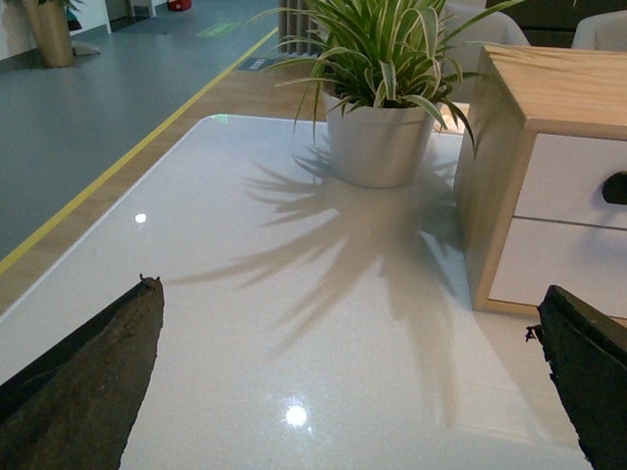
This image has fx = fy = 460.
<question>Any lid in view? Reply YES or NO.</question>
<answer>NO</answer>
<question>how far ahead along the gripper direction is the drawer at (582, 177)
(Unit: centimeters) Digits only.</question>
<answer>25.2</answer>
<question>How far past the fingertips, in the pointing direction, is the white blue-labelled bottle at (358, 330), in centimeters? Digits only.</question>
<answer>no white blue-labelled bottle in this image</answer>
